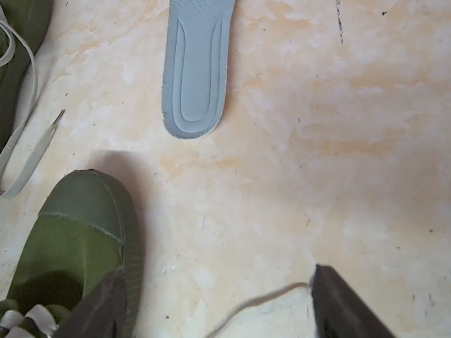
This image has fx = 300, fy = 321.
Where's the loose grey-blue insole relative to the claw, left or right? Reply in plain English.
Pretty sure it's left.
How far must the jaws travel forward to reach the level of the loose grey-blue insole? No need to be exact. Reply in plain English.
The loose grey-blue insole: 257 mm.
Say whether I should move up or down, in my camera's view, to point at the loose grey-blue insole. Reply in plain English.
Up.
